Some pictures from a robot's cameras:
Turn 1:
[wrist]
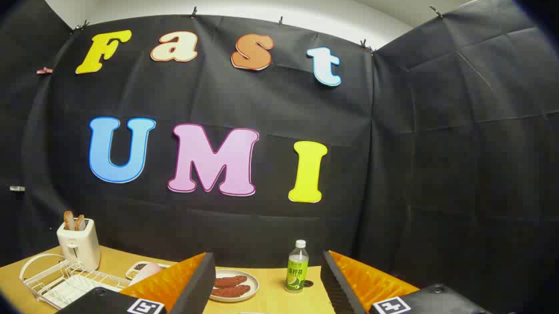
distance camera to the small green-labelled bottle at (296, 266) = 56 cm
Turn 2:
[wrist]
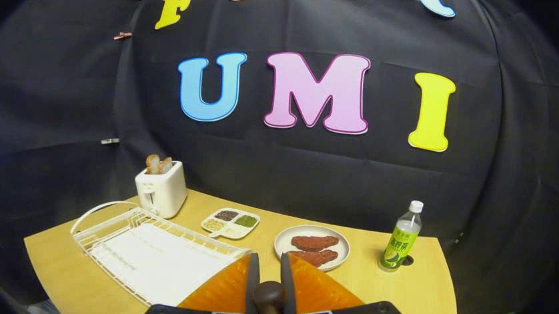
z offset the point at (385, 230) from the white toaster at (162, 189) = 13 cm
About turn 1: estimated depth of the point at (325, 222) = 94 cm
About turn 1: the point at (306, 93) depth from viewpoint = 97 cm
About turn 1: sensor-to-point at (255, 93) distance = 90 cm
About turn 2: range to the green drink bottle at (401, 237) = 39 cm
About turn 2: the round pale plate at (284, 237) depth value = 56 cm
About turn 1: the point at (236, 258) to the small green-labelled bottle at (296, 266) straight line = 35 cm
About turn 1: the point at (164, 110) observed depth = 77 cm
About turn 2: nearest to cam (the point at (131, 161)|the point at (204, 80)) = the point at (204, 80)
